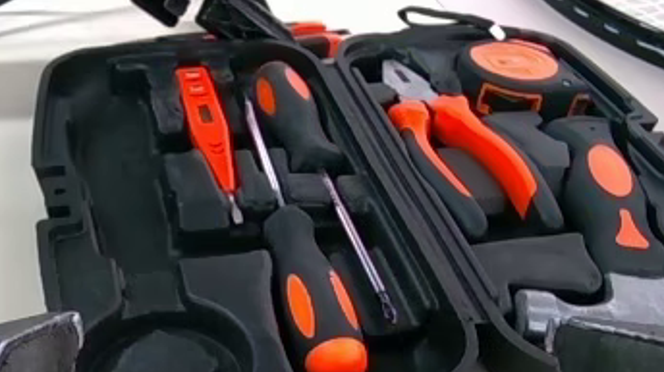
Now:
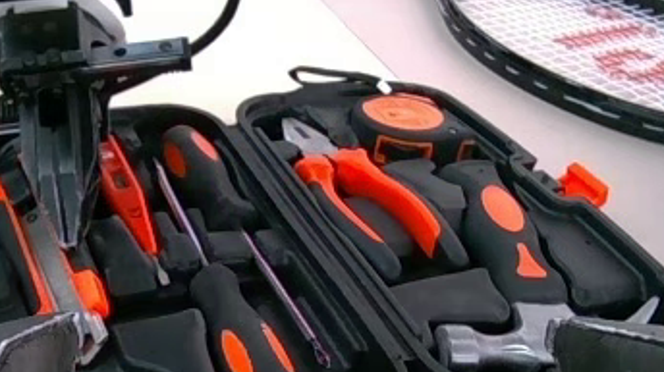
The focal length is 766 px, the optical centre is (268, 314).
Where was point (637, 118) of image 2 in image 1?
out of view
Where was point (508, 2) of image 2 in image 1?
out of view
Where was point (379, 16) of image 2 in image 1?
out of view
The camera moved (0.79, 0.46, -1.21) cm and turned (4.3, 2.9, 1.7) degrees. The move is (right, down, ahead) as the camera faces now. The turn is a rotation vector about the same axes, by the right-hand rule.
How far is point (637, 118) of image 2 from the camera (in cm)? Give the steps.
Same point in image 1: out of view, so can't triangulate
Depth by eye ≈ 50.4 cm
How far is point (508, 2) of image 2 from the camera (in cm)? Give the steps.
Same point in image 1: out of view, so can't triangulate
Depth by eye ≈ 69.4 cm
